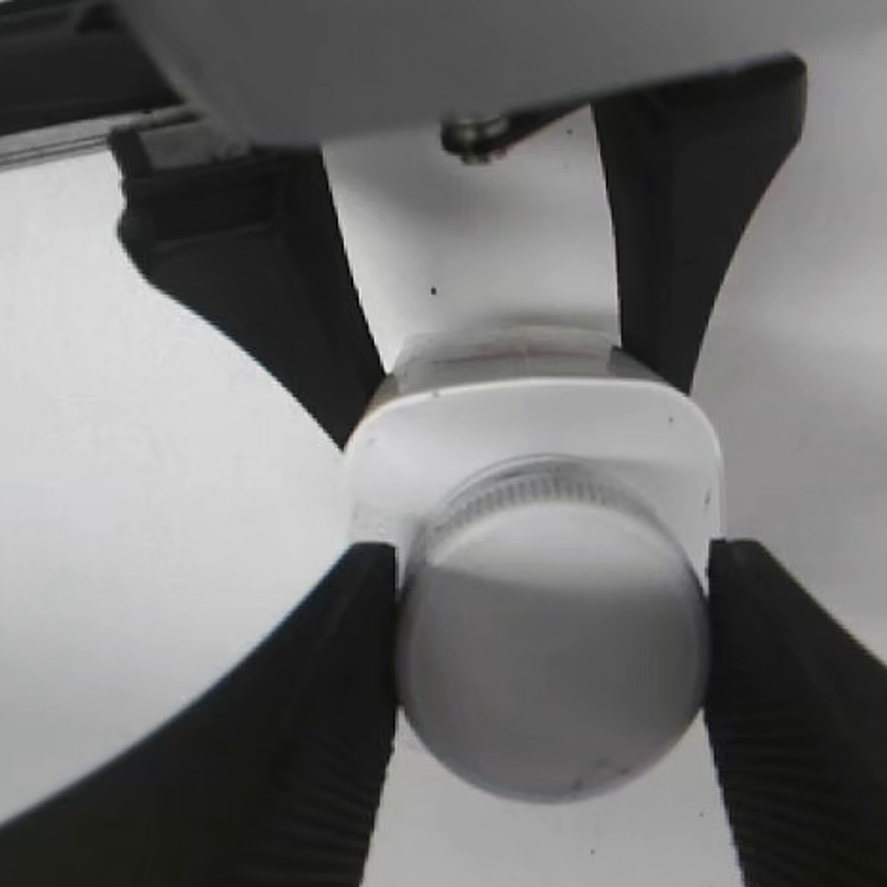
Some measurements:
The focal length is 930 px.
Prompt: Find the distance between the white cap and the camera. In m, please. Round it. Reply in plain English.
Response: From where the picture was taken, the white cap is about 0.11 metres away.

